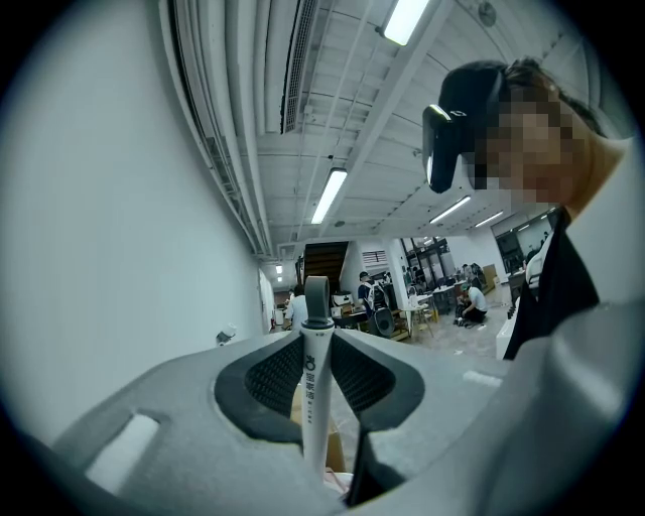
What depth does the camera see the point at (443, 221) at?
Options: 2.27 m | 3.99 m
3.99 m
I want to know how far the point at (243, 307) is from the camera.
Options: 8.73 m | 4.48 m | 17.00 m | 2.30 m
2.30 m
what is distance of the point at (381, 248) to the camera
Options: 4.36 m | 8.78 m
4.36 m
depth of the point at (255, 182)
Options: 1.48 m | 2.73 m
1.48 m
